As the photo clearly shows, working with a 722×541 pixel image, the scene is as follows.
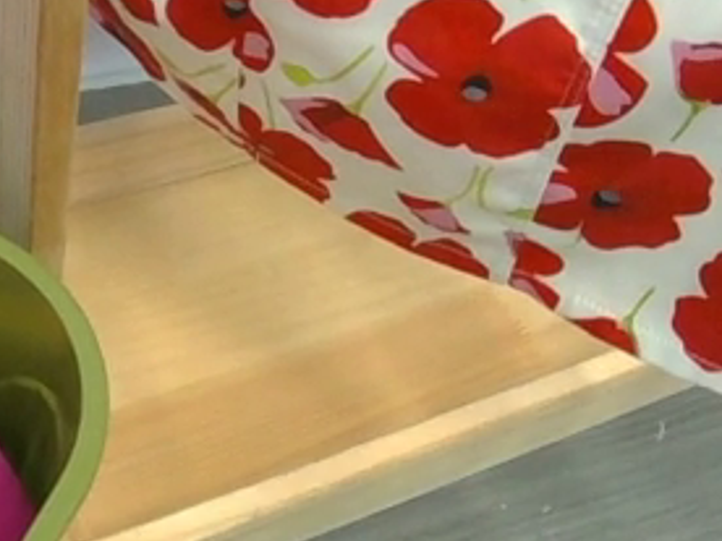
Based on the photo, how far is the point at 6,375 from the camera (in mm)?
387

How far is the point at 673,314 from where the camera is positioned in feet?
1.408

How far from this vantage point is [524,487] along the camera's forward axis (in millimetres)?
556

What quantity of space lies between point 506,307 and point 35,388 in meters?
0.305

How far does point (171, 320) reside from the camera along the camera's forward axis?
555mm

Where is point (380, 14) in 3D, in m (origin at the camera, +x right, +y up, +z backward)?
(0.005, 0.085, -0.389)

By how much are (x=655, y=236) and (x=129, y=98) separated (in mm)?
351

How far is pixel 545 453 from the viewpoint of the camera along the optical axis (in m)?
0.571

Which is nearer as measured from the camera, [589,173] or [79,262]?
[589,173]

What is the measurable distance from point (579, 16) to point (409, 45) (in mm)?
57

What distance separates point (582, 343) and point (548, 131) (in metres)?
0.244

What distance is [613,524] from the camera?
0.557m

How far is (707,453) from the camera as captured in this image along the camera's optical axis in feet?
1.968

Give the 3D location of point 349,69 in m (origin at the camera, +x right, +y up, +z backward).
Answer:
(-0.006, 0.071, -0.409)

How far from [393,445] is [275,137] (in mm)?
137

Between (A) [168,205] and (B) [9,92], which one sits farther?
(A) [168,205]

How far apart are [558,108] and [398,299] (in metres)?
0.232

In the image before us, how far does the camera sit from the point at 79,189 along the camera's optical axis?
590 mm

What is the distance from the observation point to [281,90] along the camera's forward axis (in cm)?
43.4

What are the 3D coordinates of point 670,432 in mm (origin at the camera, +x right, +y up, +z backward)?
(151, -82, -601)
